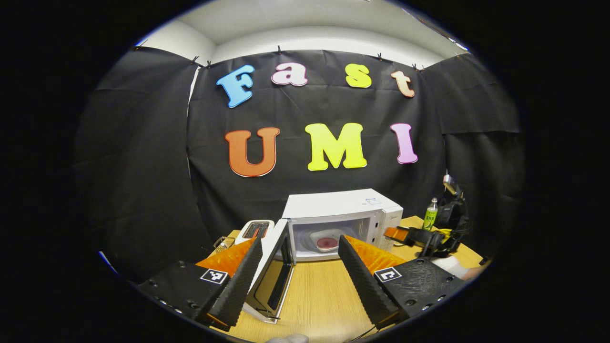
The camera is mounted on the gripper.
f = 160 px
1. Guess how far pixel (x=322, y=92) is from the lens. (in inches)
30.8
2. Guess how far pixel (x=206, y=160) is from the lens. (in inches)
28.7
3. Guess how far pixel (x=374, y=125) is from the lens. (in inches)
31.6
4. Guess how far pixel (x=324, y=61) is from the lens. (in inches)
29.2
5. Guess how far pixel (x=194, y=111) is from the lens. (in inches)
26.8
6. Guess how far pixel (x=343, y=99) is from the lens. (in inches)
31.1
